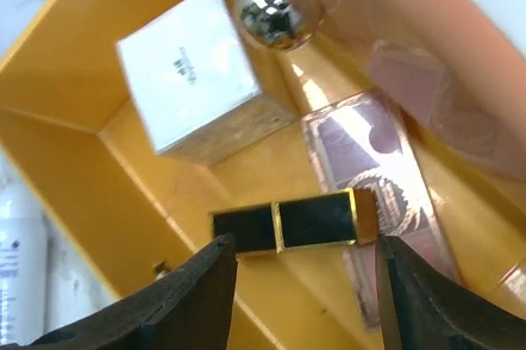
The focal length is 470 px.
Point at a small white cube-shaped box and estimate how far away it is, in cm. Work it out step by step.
Position in the image: (210, 93)
Endpoints: (166, 12), (238, 149)
Size in pixels = √((238 − 166)² + (149 − 12)²) = 155 px
Real size ≈ 6.9 cm
Depth = focal length × real size / size in pixels = 470 × 6.9 / 155 = 20.9 cm
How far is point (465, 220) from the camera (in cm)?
20.7
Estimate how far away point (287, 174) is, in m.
0.233
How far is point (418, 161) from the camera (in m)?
0.214
